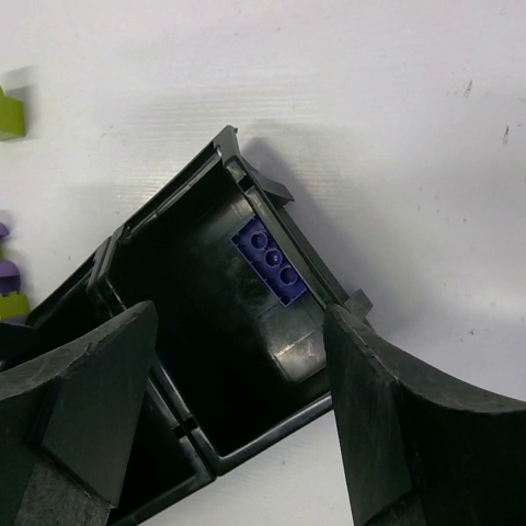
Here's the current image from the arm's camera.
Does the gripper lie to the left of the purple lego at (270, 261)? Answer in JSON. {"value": true}
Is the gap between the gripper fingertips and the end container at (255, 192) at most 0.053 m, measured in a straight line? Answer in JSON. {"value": false}
